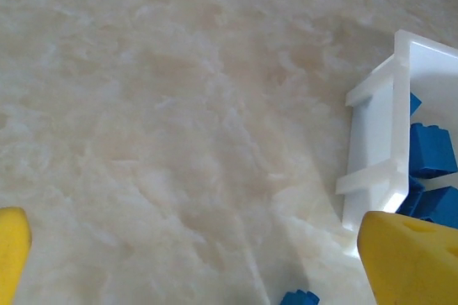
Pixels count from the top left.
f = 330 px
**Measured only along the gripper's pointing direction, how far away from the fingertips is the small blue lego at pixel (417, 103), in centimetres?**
~20.2 cm.

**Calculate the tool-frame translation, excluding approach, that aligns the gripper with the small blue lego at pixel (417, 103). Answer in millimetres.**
Right 204 mm, then down 58 mm.

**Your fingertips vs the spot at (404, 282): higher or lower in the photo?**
Higher.

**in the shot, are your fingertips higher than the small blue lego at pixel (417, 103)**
No.

